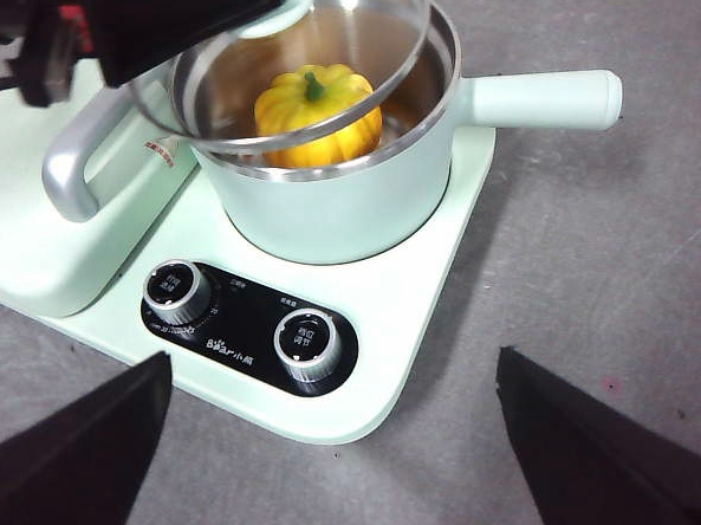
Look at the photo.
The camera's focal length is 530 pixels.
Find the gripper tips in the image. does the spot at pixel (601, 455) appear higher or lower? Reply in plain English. In the image, the spot at pixel (601, 455) appears lower than the gripper tips.
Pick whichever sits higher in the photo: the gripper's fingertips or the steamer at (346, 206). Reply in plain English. In the photo, the steamer at (346, 206) appears higher than the gripper's fingertips.
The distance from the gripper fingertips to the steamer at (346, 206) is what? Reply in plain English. The fingertips are 15.3cm from the steamer at (346, 206).
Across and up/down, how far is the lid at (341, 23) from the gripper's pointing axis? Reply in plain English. It's 0.5cm right and 7.7cm up in the gripper's frame.
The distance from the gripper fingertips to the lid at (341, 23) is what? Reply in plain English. The fingertips are 25.8cm from the lid at (341, 23).
